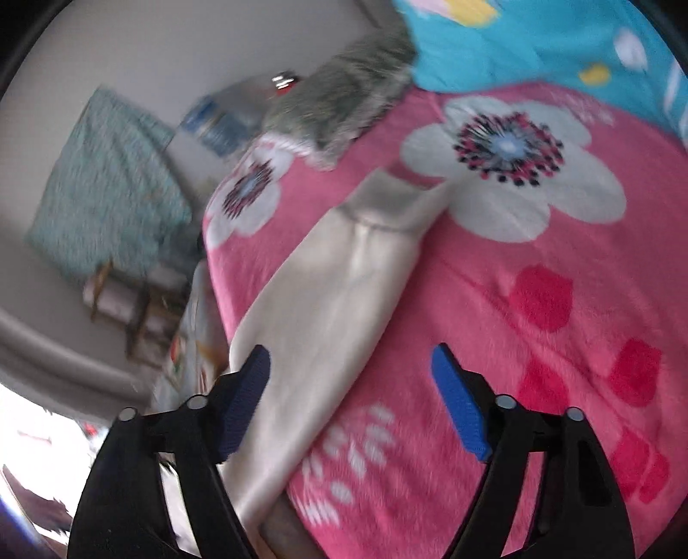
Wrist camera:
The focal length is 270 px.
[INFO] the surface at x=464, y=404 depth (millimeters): 76
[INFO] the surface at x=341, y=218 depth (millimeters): 247
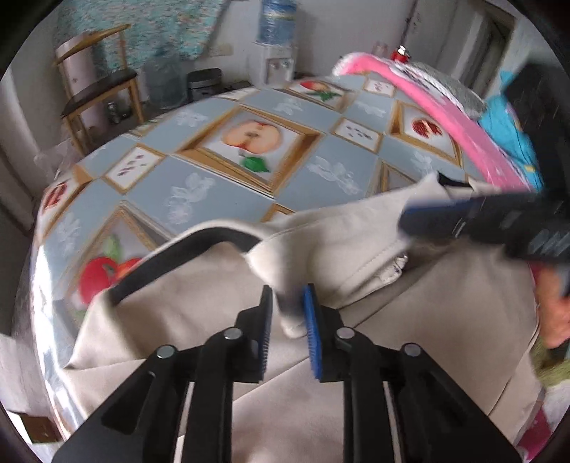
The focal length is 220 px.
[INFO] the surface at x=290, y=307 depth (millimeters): 122
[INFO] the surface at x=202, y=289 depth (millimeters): 136
